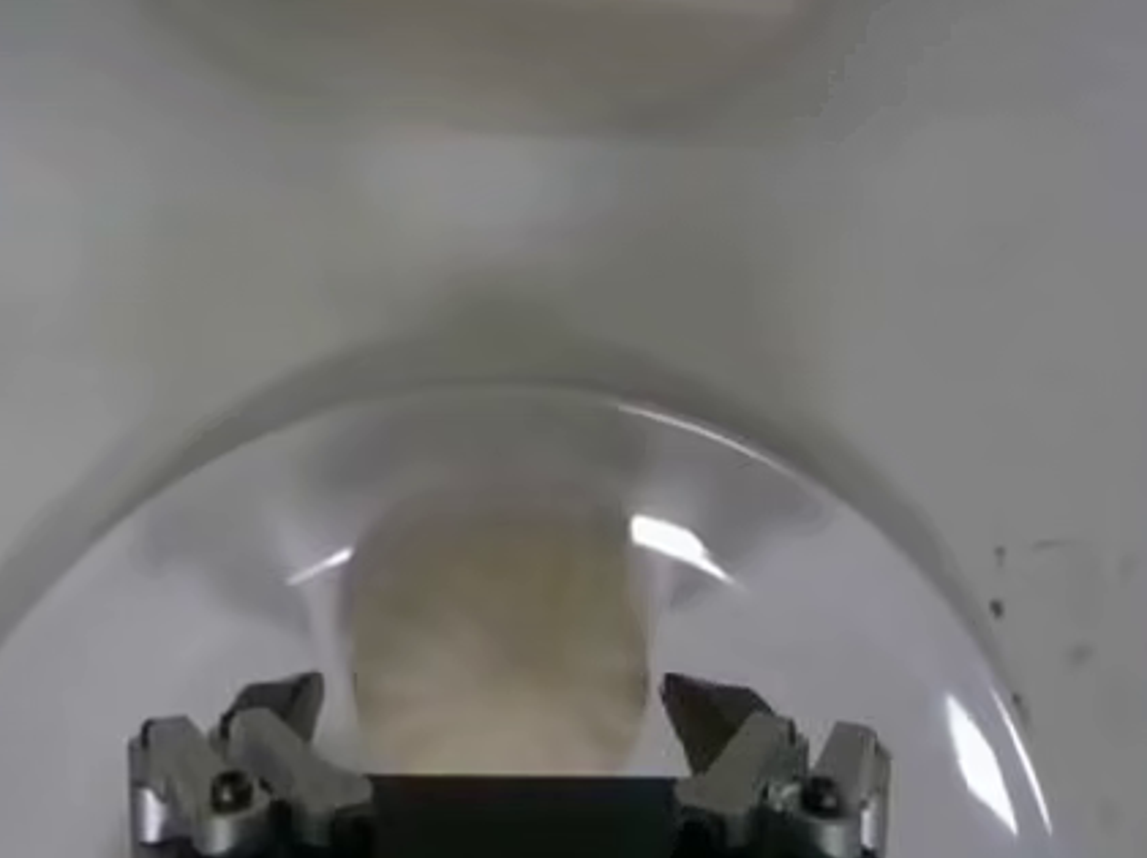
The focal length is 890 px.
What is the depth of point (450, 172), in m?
0.26
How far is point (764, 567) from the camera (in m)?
0.24
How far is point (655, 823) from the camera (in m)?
0.15
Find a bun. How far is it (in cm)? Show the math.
Pixel: (486, 616)
Opposite edges: (344, 631), (647, 631)
Span in pixels = 647 - 344 = 303 px
True span ≈ 8.3 cm
Depth = focal length × true span / span in pixels = 890 × 8.3 / 303 = 24.4 cm
